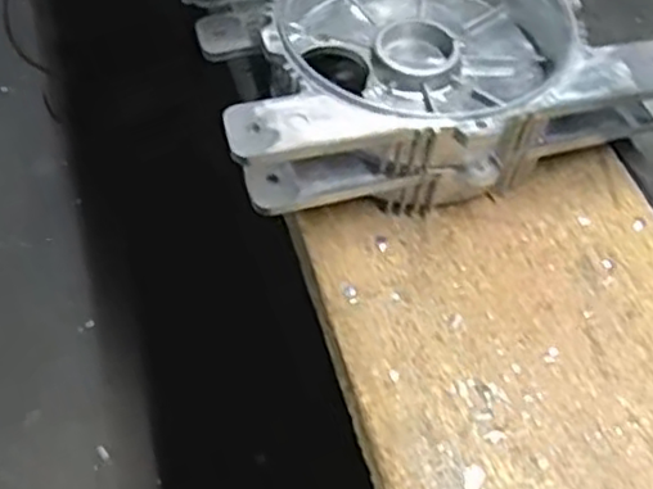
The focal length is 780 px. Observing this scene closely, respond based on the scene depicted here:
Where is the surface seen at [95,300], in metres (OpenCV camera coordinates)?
(-0.397, 0.097, 1.318)

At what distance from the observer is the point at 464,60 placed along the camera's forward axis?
0.521 metres

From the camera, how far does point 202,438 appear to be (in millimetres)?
1161

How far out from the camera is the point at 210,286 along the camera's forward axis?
1.296 metres

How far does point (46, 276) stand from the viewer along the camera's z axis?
136.2 cm

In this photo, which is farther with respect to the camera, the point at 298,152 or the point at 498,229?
the point at 498,229

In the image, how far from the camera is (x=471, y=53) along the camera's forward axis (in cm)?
52.9

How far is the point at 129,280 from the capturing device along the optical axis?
134.4cm

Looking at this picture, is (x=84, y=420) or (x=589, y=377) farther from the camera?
(x=84, y=420)

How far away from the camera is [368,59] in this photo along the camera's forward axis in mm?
515

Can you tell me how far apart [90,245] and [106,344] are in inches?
8.50

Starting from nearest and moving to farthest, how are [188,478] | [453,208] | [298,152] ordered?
[298,152]
[453,208]
[188,478]

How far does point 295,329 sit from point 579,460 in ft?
2.617

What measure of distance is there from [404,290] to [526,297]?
73 millimetres

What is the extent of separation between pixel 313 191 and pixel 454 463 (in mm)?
170

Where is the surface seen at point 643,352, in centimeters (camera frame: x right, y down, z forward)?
(17.8, 6.0, 46.7)

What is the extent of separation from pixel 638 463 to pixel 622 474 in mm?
11

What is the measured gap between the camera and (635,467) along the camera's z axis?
426 millimetres

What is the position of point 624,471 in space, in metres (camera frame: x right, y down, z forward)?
(0.151, 0.115, 0.425)

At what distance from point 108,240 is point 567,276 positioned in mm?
1057

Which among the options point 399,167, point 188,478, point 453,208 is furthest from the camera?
point 188,478

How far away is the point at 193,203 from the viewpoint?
4.572 feet

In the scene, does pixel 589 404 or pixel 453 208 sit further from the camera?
pixel 453 208
